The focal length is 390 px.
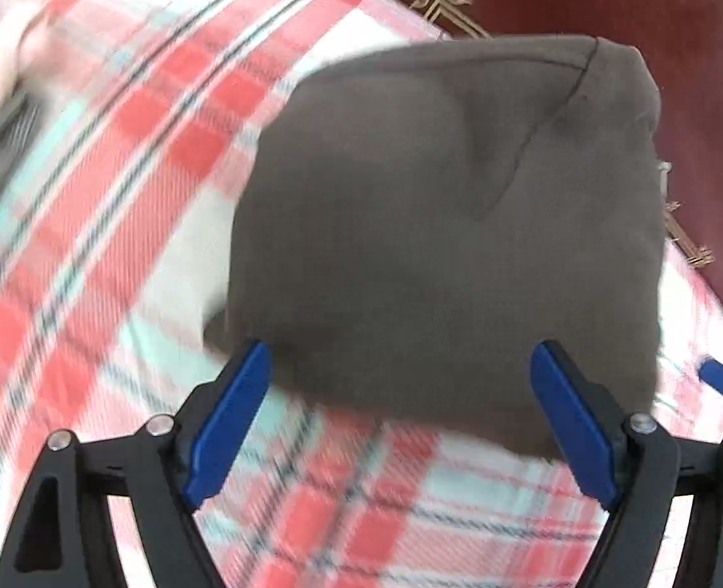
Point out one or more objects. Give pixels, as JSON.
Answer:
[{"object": "folded brown garment", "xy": [451, 226]}]

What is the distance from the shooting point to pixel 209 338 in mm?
190

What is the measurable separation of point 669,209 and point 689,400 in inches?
9.59

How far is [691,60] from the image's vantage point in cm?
19.6

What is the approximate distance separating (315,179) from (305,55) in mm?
178

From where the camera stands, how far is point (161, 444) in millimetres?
71

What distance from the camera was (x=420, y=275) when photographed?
0.433ft

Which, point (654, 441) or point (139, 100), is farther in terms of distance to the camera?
point (139, 100)

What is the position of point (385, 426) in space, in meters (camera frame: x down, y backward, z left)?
(0.077, -0.215, -0.013)

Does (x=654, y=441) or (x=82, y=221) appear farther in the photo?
(x=82, y=221)

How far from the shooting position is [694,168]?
0.921ft

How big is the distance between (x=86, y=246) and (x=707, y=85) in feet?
1.610

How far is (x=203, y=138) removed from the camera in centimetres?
20.6

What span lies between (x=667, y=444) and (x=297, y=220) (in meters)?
0.127

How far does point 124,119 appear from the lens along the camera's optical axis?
0.186m

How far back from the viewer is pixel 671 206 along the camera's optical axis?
0.343 m

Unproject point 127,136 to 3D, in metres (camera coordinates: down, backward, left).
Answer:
(-0.088, -0.186, 0.143)

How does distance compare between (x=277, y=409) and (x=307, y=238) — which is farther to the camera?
(x=277, y=409)
